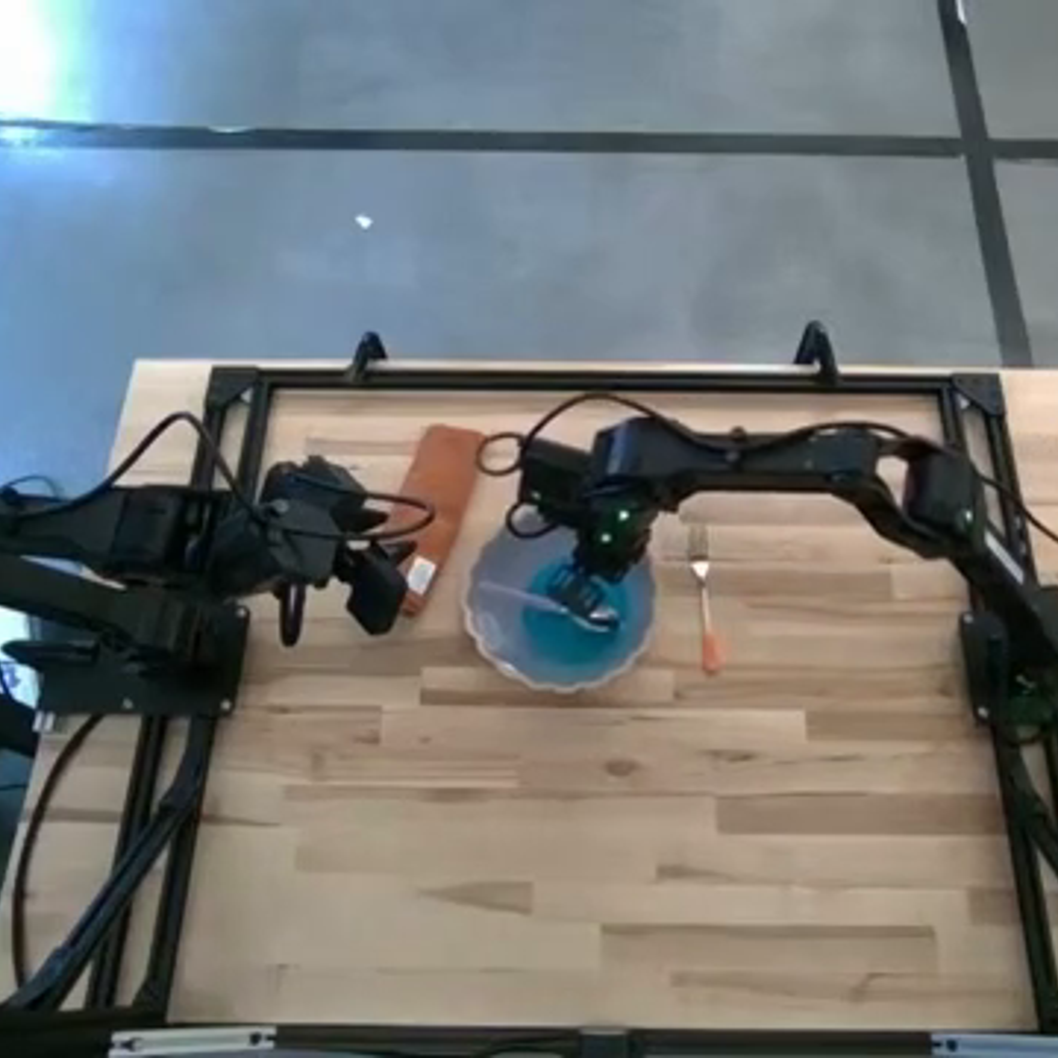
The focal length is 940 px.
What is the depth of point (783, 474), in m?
0.756
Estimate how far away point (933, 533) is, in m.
0.740
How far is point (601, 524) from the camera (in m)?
0.917
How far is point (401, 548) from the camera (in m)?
0.874
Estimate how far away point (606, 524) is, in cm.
90.8
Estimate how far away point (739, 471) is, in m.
0.773
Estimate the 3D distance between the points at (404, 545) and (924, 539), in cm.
46.1
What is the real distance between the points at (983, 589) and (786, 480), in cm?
23.1
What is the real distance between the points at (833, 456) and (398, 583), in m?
0.374
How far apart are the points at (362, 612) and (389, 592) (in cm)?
3.7
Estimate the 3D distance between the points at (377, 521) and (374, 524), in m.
0.004
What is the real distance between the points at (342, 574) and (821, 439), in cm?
42.6
